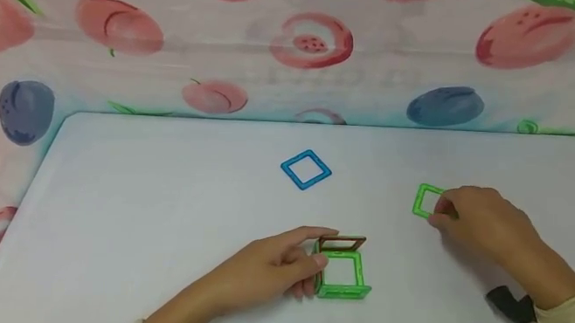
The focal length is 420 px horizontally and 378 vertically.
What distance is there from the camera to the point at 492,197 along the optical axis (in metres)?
0.497

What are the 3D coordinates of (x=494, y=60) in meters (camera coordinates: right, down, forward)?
(0.242, -0.132, 0.490)

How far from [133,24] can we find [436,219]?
457mm

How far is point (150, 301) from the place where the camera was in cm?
54.1

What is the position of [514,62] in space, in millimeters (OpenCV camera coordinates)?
(268, -130, 494)

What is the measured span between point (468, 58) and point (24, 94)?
0.575m

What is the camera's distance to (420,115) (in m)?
0.614

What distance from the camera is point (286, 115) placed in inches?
24.96

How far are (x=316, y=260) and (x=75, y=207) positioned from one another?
0.336 metres

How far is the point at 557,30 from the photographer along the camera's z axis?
0.441m

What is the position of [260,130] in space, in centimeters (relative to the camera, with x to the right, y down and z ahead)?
(-4.2, -5.4, 64.4)

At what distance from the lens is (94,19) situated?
45.0cm

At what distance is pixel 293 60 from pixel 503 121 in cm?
34.1

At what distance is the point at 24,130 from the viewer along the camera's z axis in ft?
1.842

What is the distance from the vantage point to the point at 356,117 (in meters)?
0.631

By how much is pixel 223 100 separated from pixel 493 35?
352 millimetres

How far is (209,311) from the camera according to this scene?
16.57 inches
